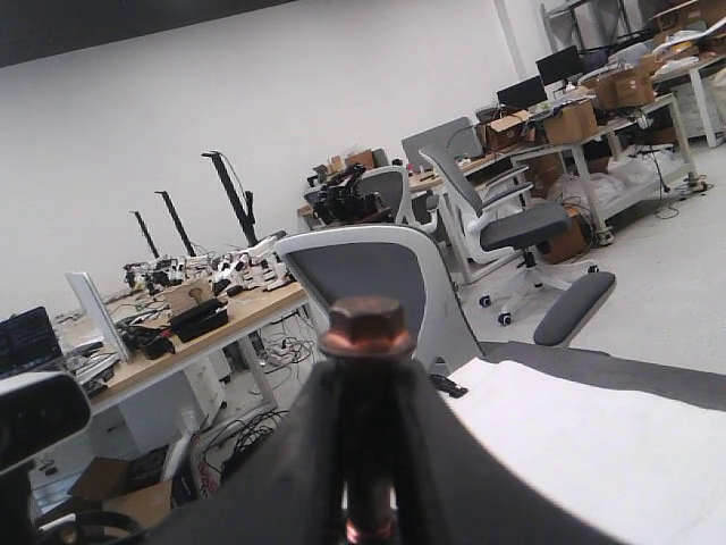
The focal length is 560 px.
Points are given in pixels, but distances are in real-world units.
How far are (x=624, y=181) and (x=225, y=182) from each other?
257.0 centimetres

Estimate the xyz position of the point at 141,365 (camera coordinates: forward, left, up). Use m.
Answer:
(1.675, 0.665, -0.356)

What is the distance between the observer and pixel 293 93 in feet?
15.937

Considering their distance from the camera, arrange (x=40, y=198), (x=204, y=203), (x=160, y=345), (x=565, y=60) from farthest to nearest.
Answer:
1. (x=565, y=60)
2. (x=204, y=203)
3. (x=40, y=198)
4. (x=160, y=345)

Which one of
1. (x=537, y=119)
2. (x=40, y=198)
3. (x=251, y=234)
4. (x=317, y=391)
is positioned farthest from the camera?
(x=40, y=198)

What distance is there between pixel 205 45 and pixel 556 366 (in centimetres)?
446.0

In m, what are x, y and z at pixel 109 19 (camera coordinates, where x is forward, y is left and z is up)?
(4.155, 1.881, 1.675)

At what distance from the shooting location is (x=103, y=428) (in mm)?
3246

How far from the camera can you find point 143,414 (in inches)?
111.73

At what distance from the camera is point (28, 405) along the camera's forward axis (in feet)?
0.574

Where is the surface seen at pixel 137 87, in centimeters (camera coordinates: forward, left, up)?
(431.5, 173.8, 121.7)

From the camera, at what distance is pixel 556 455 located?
0.571m

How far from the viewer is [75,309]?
4159 mm

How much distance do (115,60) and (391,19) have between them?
2492 millimetres

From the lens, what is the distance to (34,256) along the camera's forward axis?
4.039 meters

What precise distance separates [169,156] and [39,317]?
2.834 meters

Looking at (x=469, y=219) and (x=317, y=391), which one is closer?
(x=317, y=391)

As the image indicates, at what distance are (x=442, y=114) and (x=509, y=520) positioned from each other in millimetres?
5696

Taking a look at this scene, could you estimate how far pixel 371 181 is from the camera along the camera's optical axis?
297.8cm

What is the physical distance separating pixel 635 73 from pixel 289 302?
2.757m

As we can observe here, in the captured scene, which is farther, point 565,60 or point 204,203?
point 565,60

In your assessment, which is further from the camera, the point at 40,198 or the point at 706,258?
the point at 40,198

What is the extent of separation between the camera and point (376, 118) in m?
5.219
